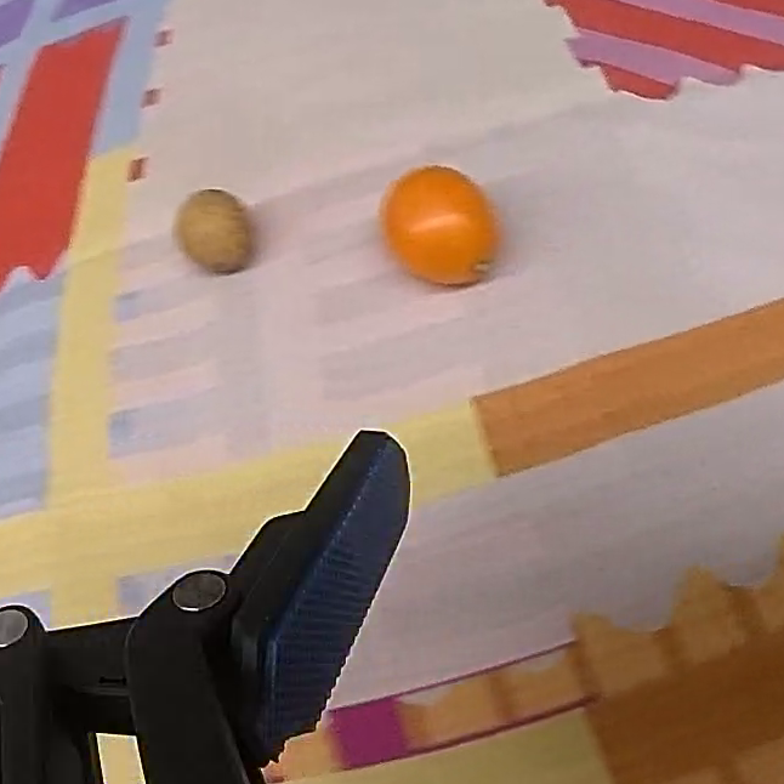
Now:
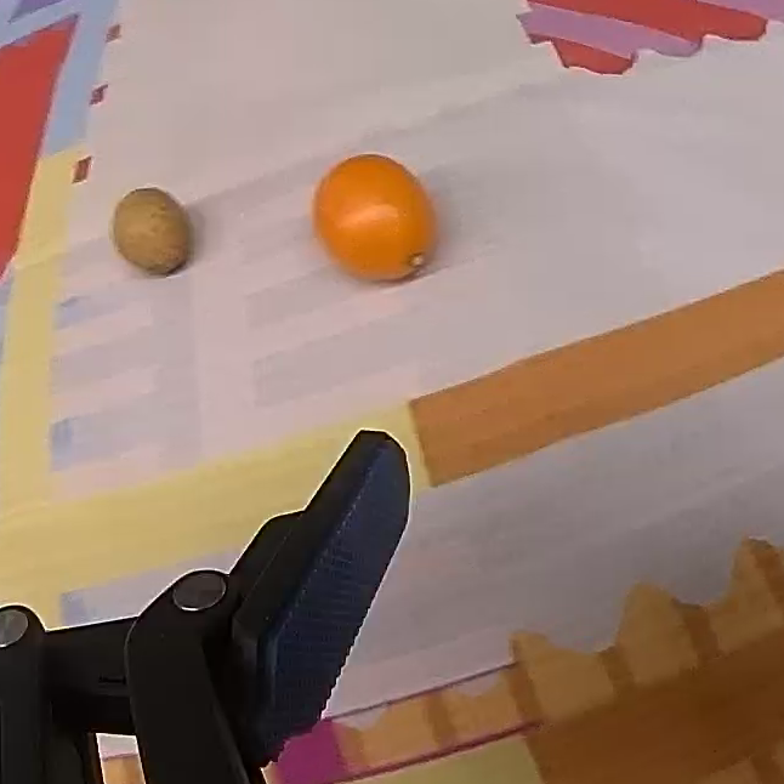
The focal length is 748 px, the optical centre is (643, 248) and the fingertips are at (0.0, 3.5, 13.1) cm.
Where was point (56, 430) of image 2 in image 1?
[115, 419]
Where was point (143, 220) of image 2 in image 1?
[209, 219]
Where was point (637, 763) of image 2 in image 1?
[688, 736]
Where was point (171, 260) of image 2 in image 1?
[235, 259]
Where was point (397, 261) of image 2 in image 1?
[463, 267]
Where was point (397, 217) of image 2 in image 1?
[464, 225]
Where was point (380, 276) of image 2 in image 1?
[447, 280]
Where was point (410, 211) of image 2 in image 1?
[477, 221]
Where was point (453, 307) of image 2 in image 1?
[517, 311]
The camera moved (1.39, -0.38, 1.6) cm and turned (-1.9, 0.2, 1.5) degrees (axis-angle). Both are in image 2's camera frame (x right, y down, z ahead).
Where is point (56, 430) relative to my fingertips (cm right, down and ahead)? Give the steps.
Same point in image 1: (115, 419)
Lens distortion: too large to triangulate
Depth by eye ≈ 16.4 cm
Right of the camera ≈ -17.2 cm
Down from the camera ≈ 5.3 cm
Offset = (right, down, depth) - fingertips = (-17.2, 5.3, 16.4) - (0.0, 3.5, 13.1) = (-17.2, 1.8, 3.3) cm
Between the fingers? no
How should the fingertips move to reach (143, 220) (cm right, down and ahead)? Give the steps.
Same point in image 1: (209, 219)
Lens distortion: too large to triangulate
Depth by eye ≈ 18.7 cm
Right of the camera ≈ -14.9 cm
Down from the camera ≈ -0.8 cm
Offset = (right, down, depth) - fingertips = (-14.9, -0.8, 18.7) - (0.0, 3.5, 13.1) = (-14.9, -4.3, 5.6) cm
Between the fingers? no
